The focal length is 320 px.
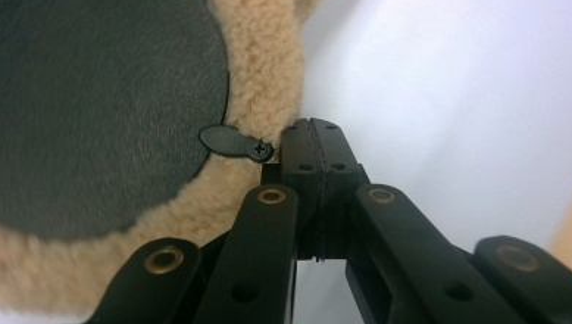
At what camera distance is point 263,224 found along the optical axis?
67 mm

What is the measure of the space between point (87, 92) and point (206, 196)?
0.151 feet

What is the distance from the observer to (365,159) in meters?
0.118

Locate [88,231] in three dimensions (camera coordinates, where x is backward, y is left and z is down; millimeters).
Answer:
(-94, 58, 21)

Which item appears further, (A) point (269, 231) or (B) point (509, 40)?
(B) point (509, 40)

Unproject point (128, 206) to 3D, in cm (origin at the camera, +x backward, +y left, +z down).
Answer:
(-9.5, 4.7, 1.3)

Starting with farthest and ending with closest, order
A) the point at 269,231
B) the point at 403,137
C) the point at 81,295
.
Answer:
the point at 403,137 → the point at 81,295 → the point at 269,231

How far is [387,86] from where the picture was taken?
0.394ft

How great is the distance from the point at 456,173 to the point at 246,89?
83 mm

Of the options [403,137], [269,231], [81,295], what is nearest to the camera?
[269,231]

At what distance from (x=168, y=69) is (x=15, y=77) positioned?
43 millimetres

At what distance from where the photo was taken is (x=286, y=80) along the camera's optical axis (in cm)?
9.4

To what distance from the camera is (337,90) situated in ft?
0.394

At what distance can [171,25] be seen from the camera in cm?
9.2

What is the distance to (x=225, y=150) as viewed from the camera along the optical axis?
0.094m

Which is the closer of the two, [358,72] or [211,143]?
[211,143]

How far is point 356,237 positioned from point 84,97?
0.086 m

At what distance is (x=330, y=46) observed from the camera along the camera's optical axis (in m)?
0.121

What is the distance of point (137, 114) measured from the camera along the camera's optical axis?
0.094 metres

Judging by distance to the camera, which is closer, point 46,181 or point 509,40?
point 46,181

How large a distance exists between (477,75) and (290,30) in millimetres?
77

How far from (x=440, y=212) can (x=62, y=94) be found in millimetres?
130

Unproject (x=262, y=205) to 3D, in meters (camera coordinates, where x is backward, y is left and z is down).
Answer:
(-0.072, 0.005, 0.010)
